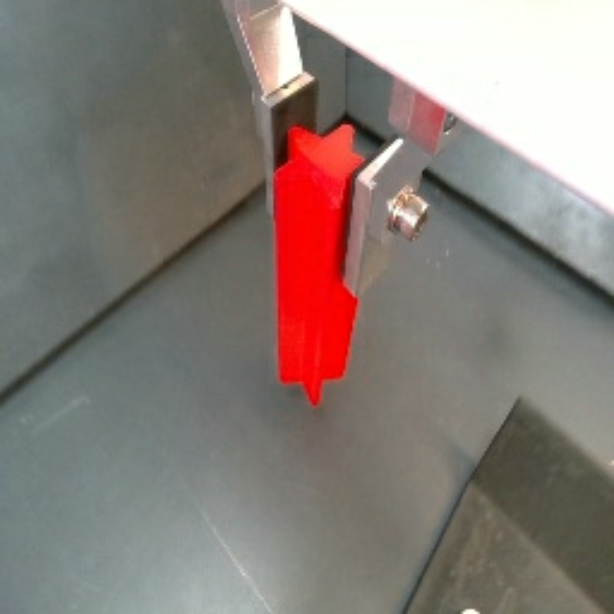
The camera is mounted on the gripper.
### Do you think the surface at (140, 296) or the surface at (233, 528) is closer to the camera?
The surface at (233, 528).

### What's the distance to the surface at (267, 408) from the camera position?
0.214 meters.

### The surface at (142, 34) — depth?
0.240 meters.

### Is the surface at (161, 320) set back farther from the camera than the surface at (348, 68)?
No.

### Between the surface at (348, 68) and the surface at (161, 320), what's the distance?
0.231 meters.

